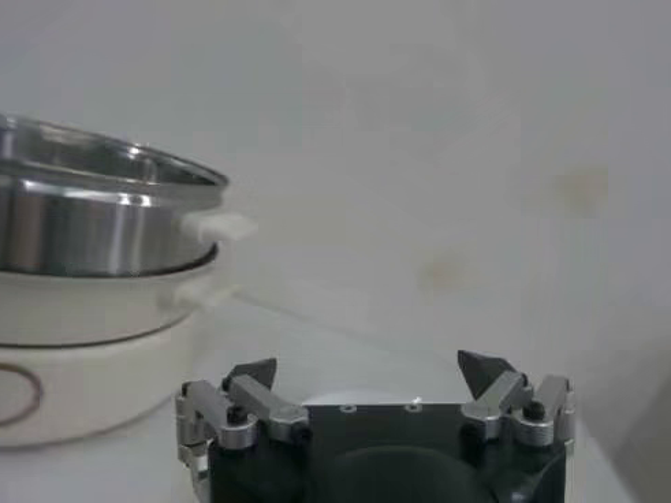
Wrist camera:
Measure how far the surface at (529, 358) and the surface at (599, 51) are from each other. 44.1 cm.
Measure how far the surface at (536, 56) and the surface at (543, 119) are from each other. 8.4 cm.
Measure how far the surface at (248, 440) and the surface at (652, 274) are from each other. 67.6 cm.
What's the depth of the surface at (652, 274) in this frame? 62.2 cm.
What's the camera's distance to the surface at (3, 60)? 76.8 cm.
